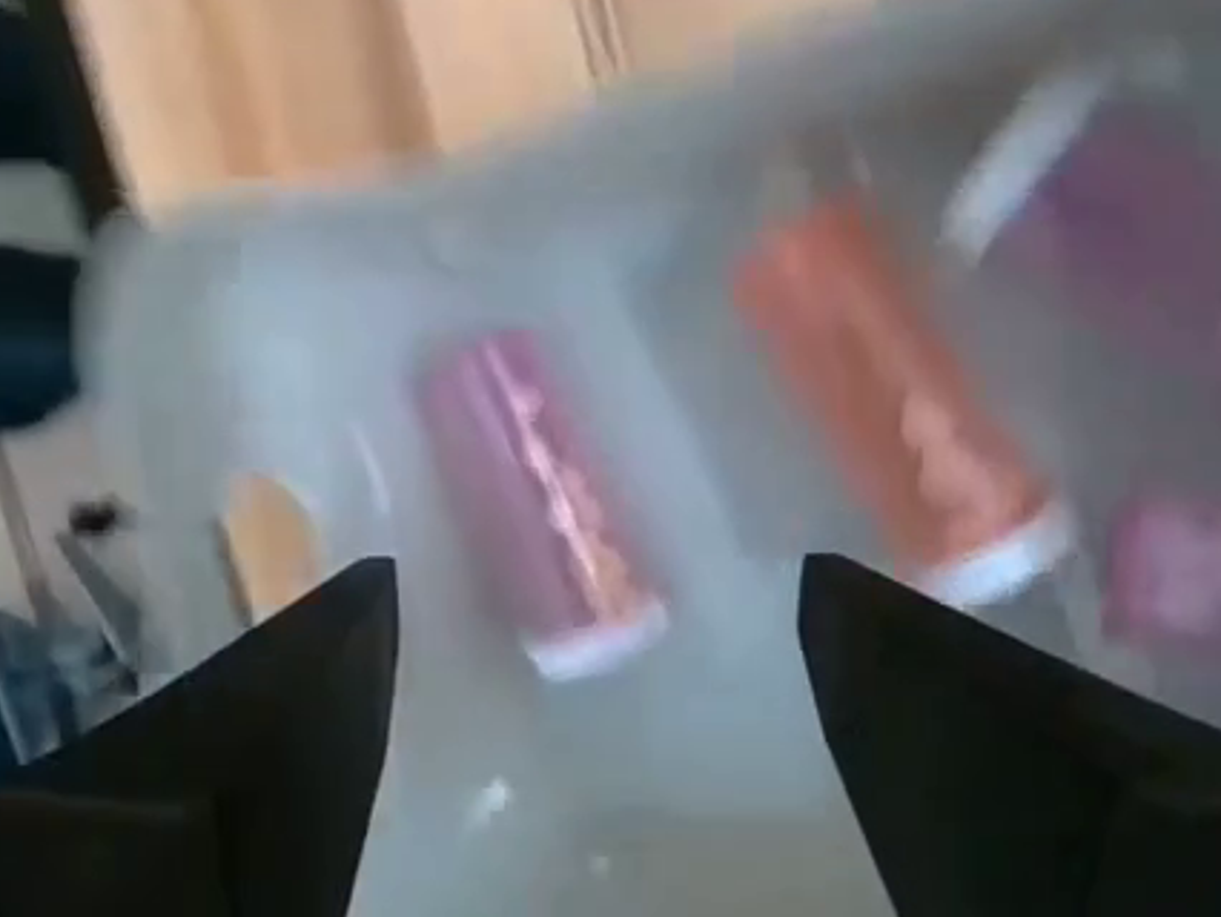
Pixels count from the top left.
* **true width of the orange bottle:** 24 mm
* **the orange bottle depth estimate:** 153 mm
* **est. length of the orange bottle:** 72 mm
